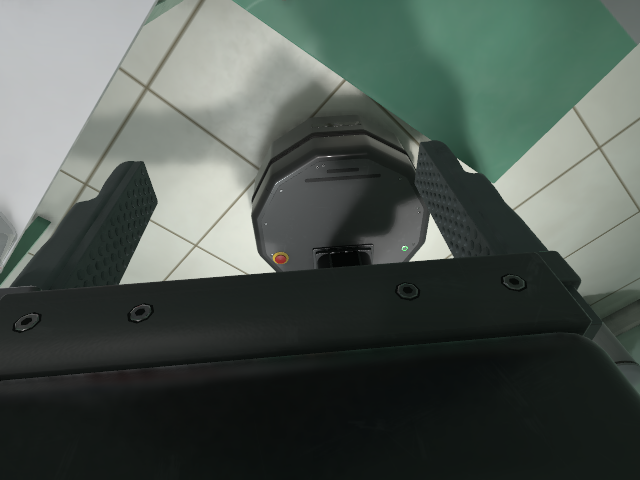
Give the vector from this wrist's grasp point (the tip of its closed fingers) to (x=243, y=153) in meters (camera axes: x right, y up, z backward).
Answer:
(-0.226, 0.243, -1.041)

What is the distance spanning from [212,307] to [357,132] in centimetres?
99.2

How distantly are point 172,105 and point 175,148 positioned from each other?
5.24 inches

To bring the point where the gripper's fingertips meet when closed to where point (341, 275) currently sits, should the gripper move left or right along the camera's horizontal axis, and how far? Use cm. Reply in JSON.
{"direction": "right", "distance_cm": 1.9}

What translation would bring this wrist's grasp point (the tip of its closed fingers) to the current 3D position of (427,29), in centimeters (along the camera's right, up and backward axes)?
(12.2, 18.2, -22.1)

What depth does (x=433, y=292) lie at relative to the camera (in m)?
0.073

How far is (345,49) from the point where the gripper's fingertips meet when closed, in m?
0.283

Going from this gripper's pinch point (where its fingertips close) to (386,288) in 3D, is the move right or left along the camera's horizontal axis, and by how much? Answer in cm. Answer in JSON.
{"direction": "right", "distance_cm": 2.7}

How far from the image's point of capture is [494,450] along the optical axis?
5.0 centimetres

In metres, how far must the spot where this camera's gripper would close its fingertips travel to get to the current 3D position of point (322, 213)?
0.892

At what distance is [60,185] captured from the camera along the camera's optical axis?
1222mm

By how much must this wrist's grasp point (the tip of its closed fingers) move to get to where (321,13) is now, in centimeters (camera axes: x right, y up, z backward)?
(1.6, 18.8, -20.5)

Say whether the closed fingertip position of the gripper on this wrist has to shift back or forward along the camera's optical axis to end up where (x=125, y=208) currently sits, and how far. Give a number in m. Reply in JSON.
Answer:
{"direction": "back", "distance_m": 0.027}

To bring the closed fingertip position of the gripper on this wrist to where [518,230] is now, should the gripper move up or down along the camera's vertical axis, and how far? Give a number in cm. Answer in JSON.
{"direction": "down", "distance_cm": 2.6}

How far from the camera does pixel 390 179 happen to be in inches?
39.38

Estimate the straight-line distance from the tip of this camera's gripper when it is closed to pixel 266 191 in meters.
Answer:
0.857

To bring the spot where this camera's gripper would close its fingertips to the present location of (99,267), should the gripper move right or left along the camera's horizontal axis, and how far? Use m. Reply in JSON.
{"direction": "left", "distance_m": 0.051}

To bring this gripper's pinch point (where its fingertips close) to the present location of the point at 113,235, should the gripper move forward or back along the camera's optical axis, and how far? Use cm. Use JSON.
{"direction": "back", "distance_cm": 3.8}

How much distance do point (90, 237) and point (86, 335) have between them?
55mm

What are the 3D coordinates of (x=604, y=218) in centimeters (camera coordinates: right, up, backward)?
(110.2, 8.3, -148.2)
